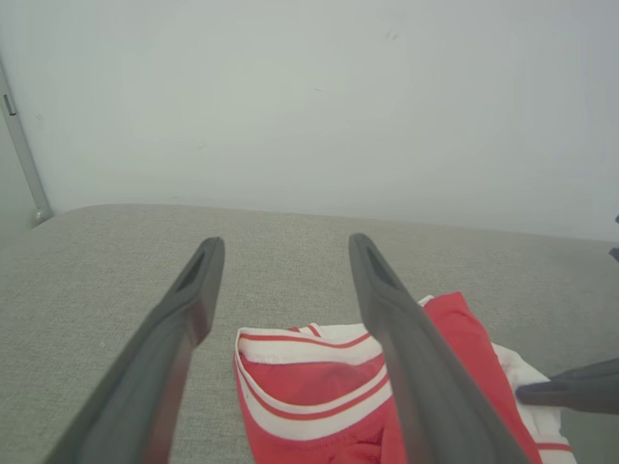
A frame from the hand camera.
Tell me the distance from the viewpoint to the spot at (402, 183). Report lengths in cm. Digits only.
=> 62.1
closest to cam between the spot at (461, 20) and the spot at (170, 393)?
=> spot at (170, 393)
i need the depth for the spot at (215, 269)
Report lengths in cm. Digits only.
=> 9.2
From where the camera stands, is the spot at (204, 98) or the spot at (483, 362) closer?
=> spot at (483, 362)
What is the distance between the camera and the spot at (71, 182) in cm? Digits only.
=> 61.7
